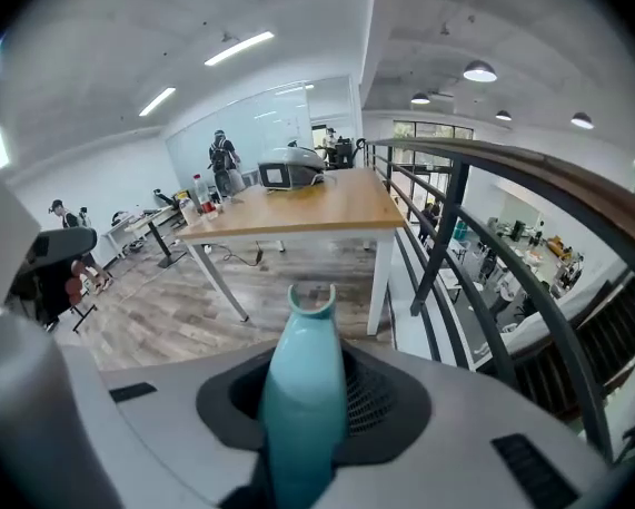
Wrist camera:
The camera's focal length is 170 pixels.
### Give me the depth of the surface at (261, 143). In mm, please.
About 3339 mm from the camera.

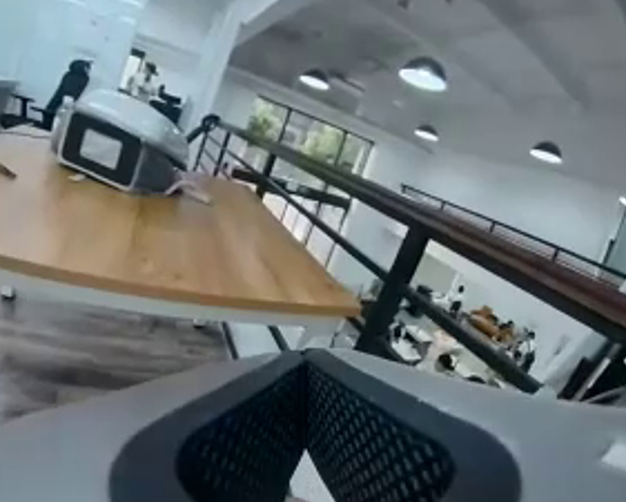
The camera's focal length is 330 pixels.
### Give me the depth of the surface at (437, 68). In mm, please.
About 3057 mm from the camera.

